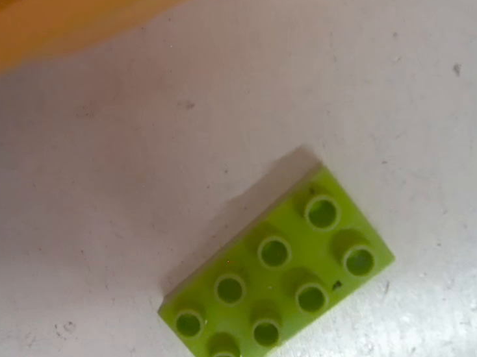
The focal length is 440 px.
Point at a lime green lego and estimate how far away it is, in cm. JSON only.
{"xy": [310, 252], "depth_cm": 12.3}
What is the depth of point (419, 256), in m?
0.128
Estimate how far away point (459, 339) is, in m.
0.134
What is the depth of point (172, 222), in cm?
13.4
